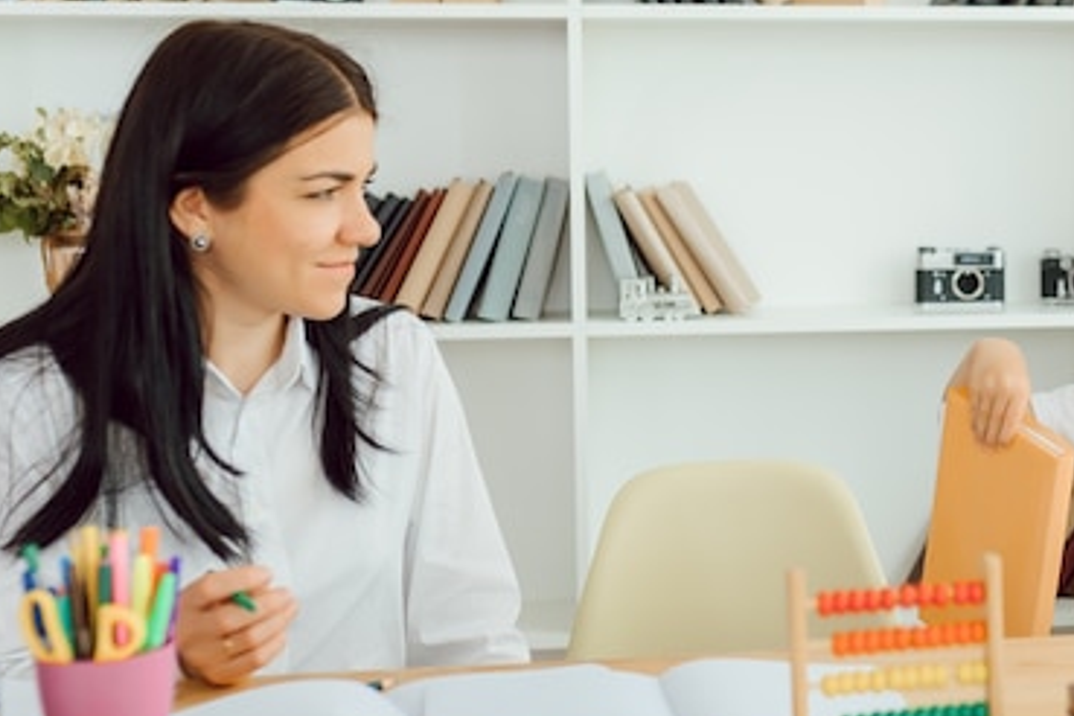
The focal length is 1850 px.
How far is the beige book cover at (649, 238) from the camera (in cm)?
328.9
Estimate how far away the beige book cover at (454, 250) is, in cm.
323.8
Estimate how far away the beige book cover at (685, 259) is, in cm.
332.2
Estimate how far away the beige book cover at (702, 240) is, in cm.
331.8
